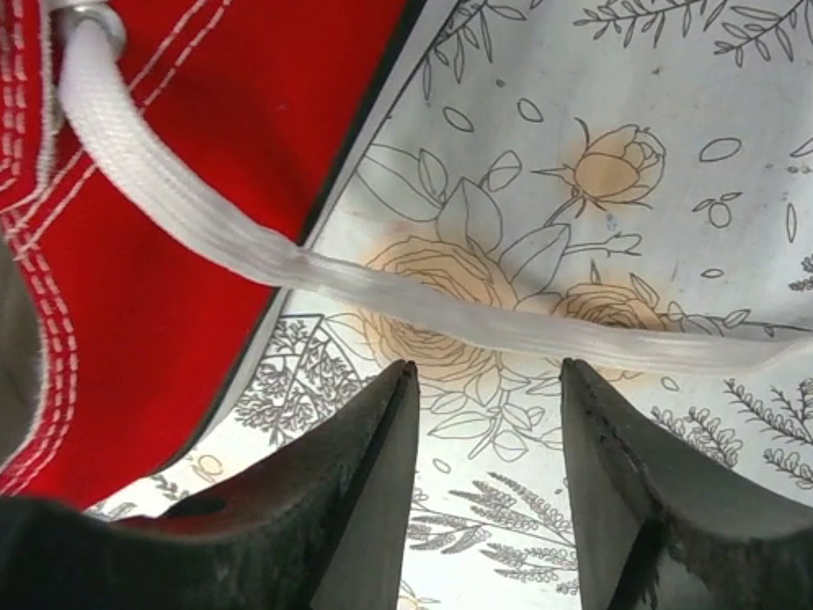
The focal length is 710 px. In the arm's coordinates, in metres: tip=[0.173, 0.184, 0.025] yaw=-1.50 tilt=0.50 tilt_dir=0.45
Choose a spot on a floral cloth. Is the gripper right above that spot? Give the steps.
Floral cloth: pixel (737, 126)
Going straight down, the gripper lands at: (505, 332)
Offset right in the image ≈ 0.047 m
Offset up in the image ≈ 0.050 m
Image right, in the arm's axes = (cos(yaw), sin(yaw)) = (cos(-1.50), sin(-1.50)) = (0.071, -0.997)
Image up, in the arm's axes = (-sin(yaw), cos(yaw)) = (0.997, 0.071)
Move = offset right * image right + offset up * image up = 0.047 * (0.071, -0.997) + 0.050 * (0.997, 0.071) = (0.053, -0.043) m
New position = tip + move = (0.173, 0.184) + (0.053, -0.043) = (0.226, 0.141) m
Length of the move = sqrt(0.053^2 + (-0.043)^2) = 0.068 m
Lined up (within 0.02 m)? 0.068 >= 0.02, so no
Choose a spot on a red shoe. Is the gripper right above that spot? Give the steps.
Red shoe: pixel (79, 328)
Going straight down, the gripper lands at: (505, 332)
Offset right in the image ≈ -0.066 m
Offset up in the image ≈ 0.022 m
Image right, in the arm's axes = (cos(yaw), sin(yaw)) = (cos(-1.50), sin(-1.50)) = (0.071, -0.997)
Image up, in the arm's axes = (-sin(yaw), cos(yaw)) = (0.997, 0.071)
Move = offset right * image right + offset up * image up = -0.066 * (0.071, -0.997) + 0.022 * (0.997, 0.071) = (0.017, 0.067) m
New position = tip + move = (0.173, 0.184) + (0.017, 0.067) = (0.190, 0.251) m
Length of the move = sqrt(0.017^2 + 0.067^2) = 0.069 m
Lined up (within 0.02 m)? 0.069 >= 0.02, so no
